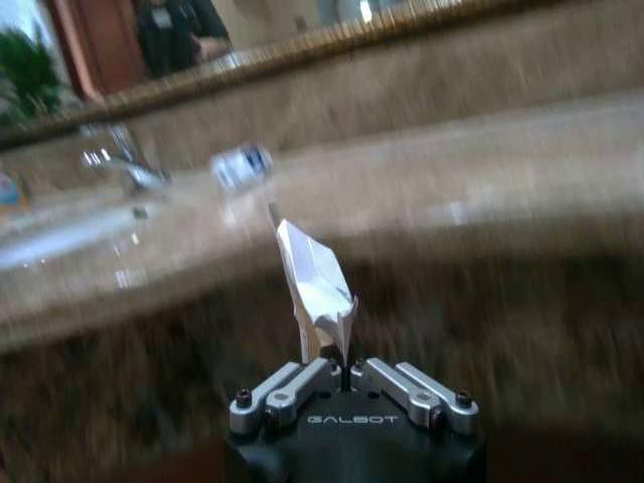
Which is nearest the camera out of the spot at (74, 315) and the spot at (278, 201)? Reply in plain English.
It looks like the spot at (74, 315) is nearer.
The spot at (628, 207) and the spot at (256, 252): which of them is farther from the lens? Reply in plain English.
I think the spot at (256, 252).
Measure the straight-line distance from the spot at (256, 252) to the spot at (74, 315). I need it in centimeters. Reply in plain English.
Best guess: 18.9 cm.
Kindly provide the distance between the spot at (628, 207) and the spot at (278, 201). I need it in centimeters. Reply in plain English.
I'd say 36.5 cm.
